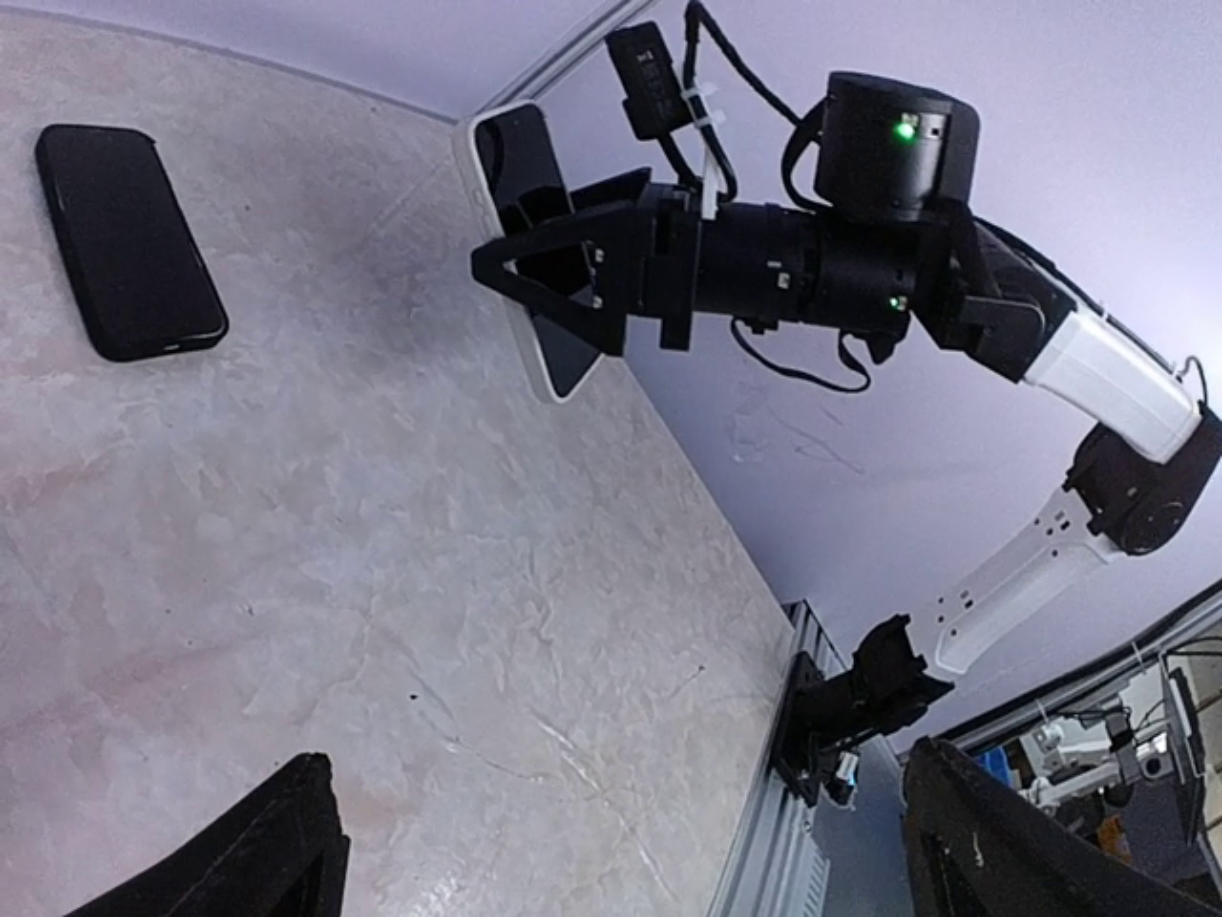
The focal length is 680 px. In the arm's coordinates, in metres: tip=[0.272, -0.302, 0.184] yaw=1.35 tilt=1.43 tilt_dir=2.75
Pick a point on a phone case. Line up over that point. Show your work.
Phone case: at (464, 134)
Where the gripper would land: (216, 890)
Error right in the image ~ -0.075 m (measured parallel to the ground, though from here the point appears right of the landing spot)
Error up in the image ~ 0.259 m
Image right, in the arm's axes = (cos(yaw), sin(yaw)) = (cos(1.35), sin(1.35)) = (0.219, 0.976)
Image up, in the arm's axes = (-sin(yaw), cos(yaw)) = (-0.976, 0.219)
Move = error right * image right + error up * image up = -0.075 * (0.219, 0.976) + 0.259 * (-0.976, 0.219) = (-0.269, -0.016) m
Target = tip + move = (0.272, -0.302) + (-0.269, -0.016) = (0.003, -0.318) m
Distance to move = sqrt((-0.269)**2 + (-0.016)**2) = 0.269 m
Lined up already (within 0.02 m)? 0.269 >= 0.02, so no
